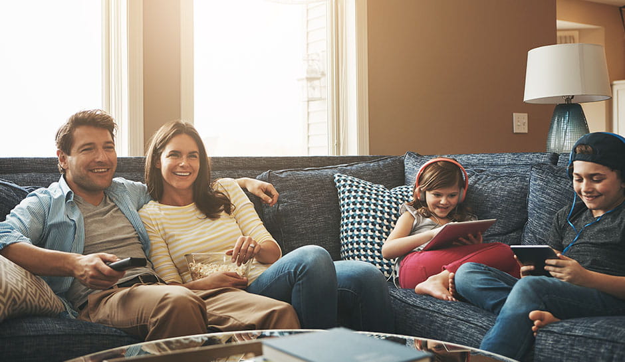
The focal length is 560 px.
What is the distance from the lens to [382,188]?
232 cm

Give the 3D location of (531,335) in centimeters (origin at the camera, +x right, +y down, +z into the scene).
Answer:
(58, 41, 148)

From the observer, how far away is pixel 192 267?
1.70 metres

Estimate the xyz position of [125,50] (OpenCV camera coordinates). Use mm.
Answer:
(-834, -584, 2508)

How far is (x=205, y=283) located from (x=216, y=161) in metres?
0.79

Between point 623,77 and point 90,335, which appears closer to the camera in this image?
point 90,335

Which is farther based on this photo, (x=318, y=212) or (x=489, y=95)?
(x=489, y=95)

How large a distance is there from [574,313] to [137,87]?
1.96 meters

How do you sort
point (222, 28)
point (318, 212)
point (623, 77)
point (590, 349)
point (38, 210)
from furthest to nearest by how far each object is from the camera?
point (623, 77) > point (222, 28) > point (318, 212) > point (38, 210) > point (590, 349)

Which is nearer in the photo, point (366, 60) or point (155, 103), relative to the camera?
point (155, 103)

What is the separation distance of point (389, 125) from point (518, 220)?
4.34 feet

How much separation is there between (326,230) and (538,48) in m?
1.52

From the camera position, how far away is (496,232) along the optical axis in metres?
2.15

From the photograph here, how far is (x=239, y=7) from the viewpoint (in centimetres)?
294

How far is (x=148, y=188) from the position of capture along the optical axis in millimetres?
1958

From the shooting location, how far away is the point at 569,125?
9.19 feet

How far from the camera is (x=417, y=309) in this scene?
70.9 inches

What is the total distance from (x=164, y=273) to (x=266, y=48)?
1631 mm

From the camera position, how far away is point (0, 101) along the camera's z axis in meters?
2.37

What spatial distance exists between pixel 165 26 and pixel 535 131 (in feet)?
8.64

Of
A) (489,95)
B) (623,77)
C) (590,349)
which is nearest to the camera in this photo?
(590,349)

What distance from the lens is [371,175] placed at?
8.19 ft

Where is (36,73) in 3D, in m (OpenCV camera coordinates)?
(-1.20, -0.47, 2.45)
